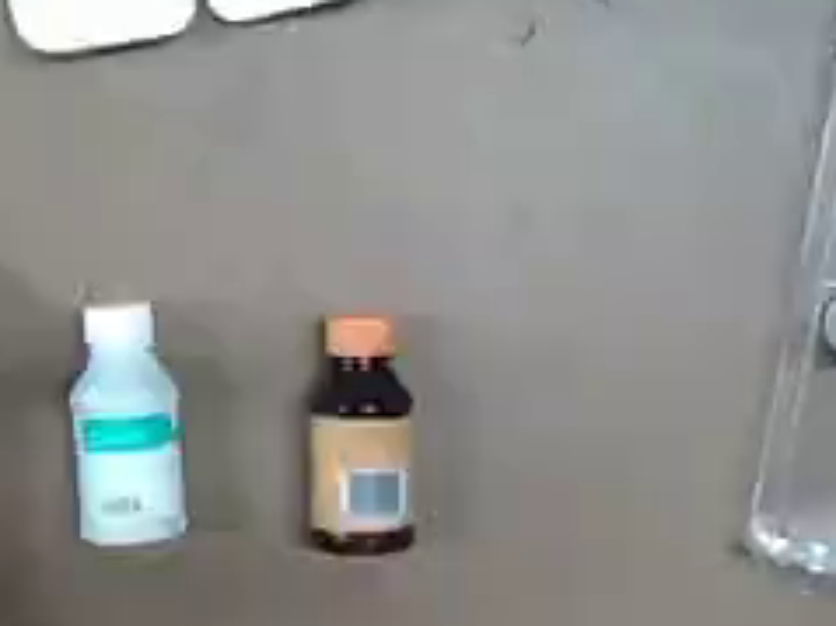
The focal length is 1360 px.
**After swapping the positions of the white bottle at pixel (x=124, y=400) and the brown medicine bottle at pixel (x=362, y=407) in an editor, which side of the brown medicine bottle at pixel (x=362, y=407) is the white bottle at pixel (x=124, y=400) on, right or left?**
right

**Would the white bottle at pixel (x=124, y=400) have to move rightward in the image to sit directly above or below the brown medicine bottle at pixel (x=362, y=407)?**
yes

